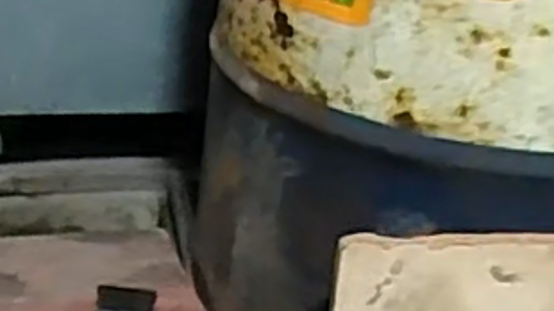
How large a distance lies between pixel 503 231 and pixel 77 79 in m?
0.72

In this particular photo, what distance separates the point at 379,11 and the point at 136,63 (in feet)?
2.02

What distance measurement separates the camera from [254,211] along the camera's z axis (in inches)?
42.00

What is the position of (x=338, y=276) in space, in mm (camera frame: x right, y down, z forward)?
(54, 108, 920)

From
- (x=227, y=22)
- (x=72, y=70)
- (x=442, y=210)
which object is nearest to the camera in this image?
(x=442, y=210)

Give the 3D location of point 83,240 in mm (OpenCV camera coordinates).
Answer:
(-202, 89, 1036)

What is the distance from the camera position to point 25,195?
151.1 centimetres

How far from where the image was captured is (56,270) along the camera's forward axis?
3.165ft

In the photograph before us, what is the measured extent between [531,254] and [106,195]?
31.16 inches

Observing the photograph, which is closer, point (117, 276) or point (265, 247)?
point (117, 276)

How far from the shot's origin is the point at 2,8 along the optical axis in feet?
4.52

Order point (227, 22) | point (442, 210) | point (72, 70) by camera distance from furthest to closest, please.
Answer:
point (72, 70) → point (227, 22) → point (442, 210)

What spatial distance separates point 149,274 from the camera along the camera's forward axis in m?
0.99

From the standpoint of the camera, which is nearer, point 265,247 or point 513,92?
point 513,92

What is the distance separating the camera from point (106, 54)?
1435mm

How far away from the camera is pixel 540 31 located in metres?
0.87

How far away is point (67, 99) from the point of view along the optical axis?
1.43 metres

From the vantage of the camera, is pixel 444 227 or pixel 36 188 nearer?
pixel 444 227

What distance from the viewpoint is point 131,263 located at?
1003 mm

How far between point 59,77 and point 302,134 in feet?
1.85

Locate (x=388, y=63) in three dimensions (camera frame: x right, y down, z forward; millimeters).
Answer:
(98, -82, 912)

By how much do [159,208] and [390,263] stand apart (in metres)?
0.69

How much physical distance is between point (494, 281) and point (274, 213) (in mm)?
227
